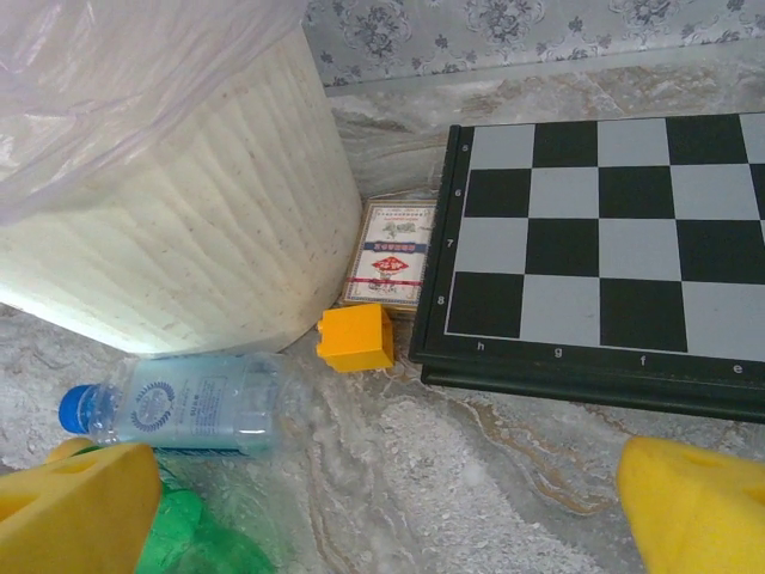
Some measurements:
Hey, how wide's the small yellow cube at pixel (356, 334)?
=> 44 millimeters
If you stretched a string from the blue-capped bottle at pixel (197, 403) straight to the checkerboard at pixel (599, 244), how long would it be?
=> 243 millimeters
30 millimeters wide hole, the blue-capped bottle pass or not
=> no
Please tell me the depth of the small yellow cube at pixel (356, 334) as seen from the camera.
=> 285 millimeters
